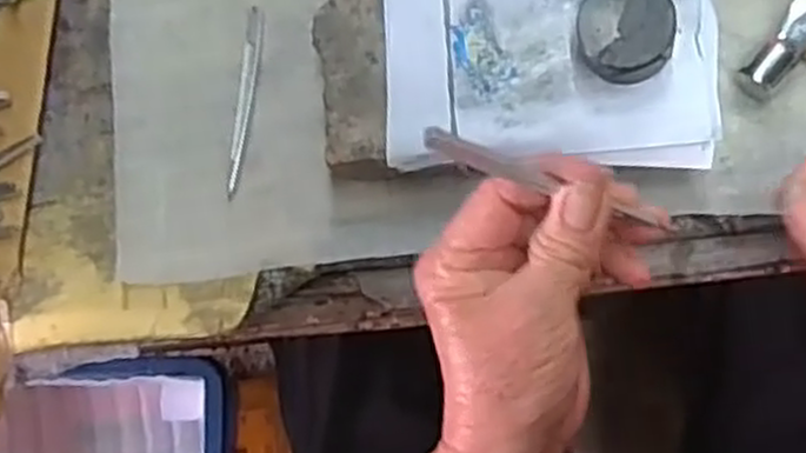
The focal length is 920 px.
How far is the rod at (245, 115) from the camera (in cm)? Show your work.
Endpoints: (258, 8), (233, 198)
Real size ≈ 9.2 cm
Size in pixels = √((258 - 233)² + (198 - 8)²) = 192 px
Depth = focal length × real size / size in pixels = 920 × 9.2 / 192 = 44.1 cm
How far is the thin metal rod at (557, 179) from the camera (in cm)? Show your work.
Endpoints: (424, 133), (668, 219)
Real size ≈ 8.9 cm
Size in pixels = √((668 - 424)² + (219 - 133)²) = 259 px
Depth = focal length × real size / size in pixels = 920 × 8.9 / 259 = 31.6 cm
